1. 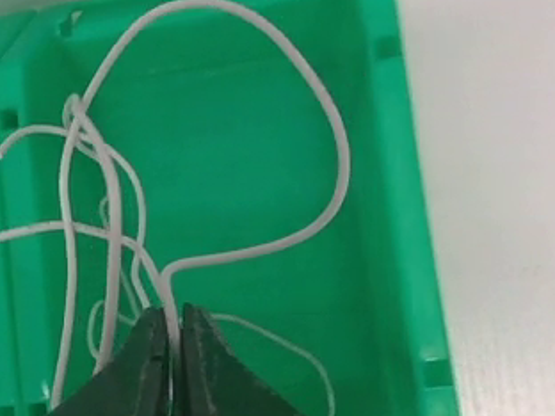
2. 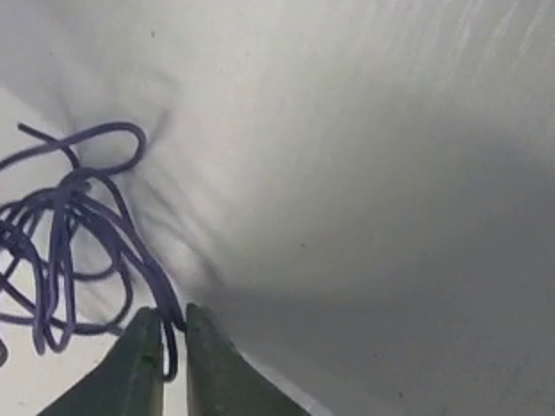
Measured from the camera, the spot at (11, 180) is 19.0 centimetres away.
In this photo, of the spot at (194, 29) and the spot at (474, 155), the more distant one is the spot at (194, 29).
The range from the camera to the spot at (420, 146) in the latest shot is 11.9 centimetres.
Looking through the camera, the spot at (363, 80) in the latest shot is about 12.4 centimetres away.
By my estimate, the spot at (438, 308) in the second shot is 12.2 centimetres from the camera.
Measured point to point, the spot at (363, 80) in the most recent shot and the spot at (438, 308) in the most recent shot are 4.1 centimetres apart.
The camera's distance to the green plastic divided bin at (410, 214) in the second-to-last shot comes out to 19.5 centimetres.
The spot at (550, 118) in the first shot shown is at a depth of 27.1 centimetres.
